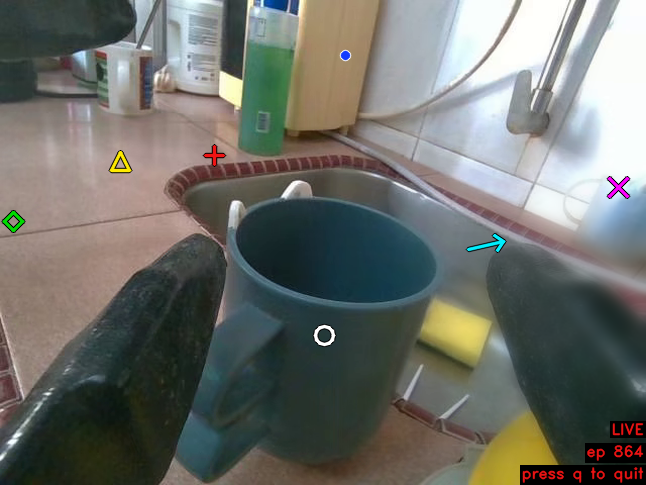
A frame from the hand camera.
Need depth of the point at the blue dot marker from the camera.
0.616 m.
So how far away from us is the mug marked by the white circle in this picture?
0.127 m.
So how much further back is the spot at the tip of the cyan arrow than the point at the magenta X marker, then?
0.063 m.
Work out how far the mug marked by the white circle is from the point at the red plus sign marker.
0.431 m.
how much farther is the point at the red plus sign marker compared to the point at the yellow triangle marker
0.074 m.
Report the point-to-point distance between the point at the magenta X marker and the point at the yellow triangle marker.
0.529 m.
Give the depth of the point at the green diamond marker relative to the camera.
0.301 m.
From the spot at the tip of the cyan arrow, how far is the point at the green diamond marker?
0.482 m.
